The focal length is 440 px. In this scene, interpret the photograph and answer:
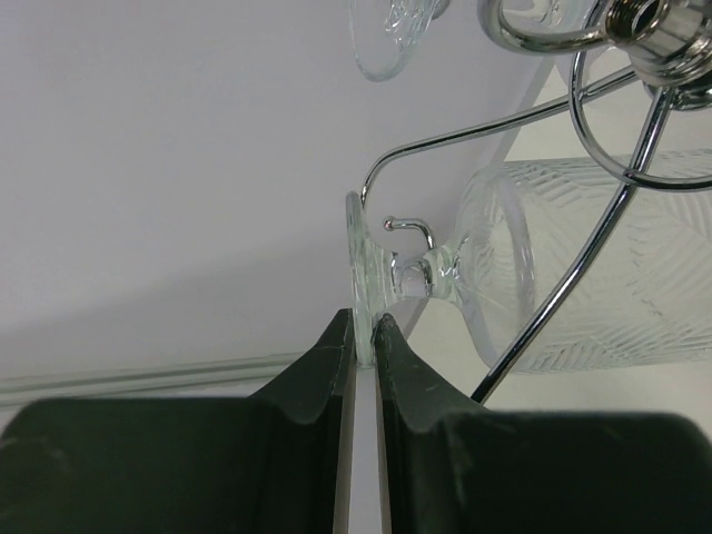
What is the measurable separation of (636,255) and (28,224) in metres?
0.55

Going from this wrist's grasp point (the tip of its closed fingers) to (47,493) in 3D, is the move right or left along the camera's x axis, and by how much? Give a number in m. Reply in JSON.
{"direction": "left", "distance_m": 0.023}

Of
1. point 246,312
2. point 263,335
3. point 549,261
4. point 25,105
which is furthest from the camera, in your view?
point 263,335

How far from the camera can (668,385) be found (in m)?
0.39

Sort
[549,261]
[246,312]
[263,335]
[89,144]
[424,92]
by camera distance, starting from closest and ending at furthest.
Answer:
[549,261]
[89,144]
[424,92]
[246,312]
[263,335]

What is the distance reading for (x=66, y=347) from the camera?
58.9cm

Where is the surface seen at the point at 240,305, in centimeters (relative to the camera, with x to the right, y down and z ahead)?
(-17.9, 5.6, 64.2)

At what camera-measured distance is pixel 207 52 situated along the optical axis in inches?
16.01

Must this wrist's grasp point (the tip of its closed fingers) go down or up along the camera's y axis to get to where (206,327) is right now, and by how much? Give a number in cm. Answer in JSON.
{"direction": "down", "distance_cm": 7.1}

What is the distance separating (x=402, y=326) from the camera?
0.79 meters

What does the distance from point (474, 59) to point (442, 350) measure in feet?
1.38

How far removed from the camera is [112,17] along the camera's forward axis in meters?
0.36

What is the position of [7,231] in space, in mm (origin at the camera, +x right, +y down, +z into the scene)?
(-378, -38, 458)

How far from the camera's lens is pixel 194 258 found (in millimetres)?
561

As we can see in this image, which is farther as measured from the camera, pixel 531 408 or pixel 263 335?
pixel 263 335

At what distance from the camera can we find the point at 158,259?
543mm

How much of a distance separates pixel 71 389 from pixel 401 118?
587 millimetres

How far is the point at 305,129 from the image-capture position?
49.1 centimetres

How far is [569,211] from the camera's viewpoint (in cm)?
12.0

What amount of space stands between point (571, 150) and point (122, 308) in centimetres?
58.9

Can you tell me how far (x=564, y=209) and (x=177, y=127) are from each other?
0.42m

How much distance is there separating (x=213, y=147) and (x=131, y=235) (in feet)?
0.49

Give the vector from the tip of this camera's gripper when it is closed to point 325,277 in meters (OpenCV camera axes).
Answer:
(-0.056, -0.004, 0.510)

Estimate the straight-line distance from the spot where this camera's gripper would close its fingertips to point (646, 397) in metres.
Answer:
0.38

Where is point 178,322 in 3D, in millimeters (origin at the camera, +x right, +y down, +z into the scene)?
(-265, 79, 625)

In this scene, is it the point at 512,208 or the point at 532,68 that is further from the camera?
the point at 532,68

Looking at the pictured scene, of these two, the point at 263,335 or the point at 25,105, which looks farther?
the point at 263,335
